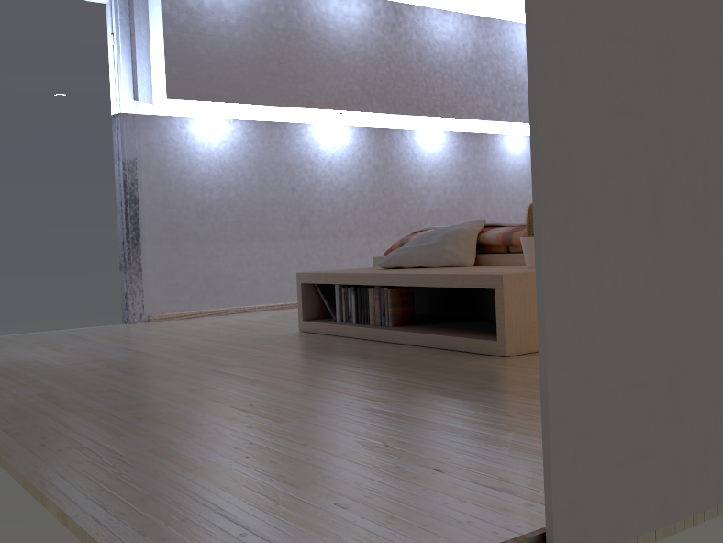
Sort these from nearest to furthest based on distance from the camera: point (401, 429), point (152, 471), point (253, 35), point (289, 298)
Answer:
point (152, 471)
point (401, 429)
point (253, 35)
point (289, 298)

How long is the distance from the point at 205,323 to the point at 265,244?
3.06 feet

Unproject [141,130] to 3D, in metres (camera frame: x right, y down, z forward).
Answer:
(-1.38, -0.88, 5.11)

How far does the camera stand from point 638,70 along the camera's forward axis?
118 centimetres

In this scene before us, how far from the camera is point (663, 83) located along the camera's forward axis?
1.22 meters

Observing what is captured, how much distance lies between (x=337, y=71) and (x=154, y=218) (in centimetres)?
164

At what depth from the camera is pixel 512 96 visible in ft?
21.9

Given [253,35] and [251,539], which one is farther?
[253,35]

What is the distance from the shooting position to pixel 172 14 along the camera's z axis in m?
4.99

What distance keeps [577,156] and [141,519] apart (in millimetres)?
915

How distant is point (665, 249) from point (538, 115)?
33cm

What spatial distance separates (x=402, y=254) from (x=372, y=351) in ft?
2.70

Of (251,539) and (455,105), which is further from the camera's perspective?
(455,105)

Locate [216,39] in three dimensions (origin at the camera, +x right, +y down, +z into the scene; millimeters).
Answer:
(-919, -1471, 5161)

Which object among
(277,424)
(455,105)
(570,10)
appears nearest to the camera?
(570,10)

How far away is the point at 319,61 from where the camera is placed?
5.60 metres

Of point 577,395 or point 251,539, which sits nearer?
point 577,395

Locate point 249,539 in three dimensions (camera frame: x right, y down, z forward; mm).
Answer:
(-172, 409, 1252)

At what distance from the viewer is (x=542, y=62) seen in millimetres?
1066

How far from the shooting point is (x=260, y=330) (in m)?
4.37

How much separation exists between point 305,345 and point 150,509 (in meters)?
2.19

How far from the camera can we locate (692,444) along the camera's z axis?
1.26 meters

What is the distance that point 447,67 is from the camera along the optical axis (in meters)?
6.26
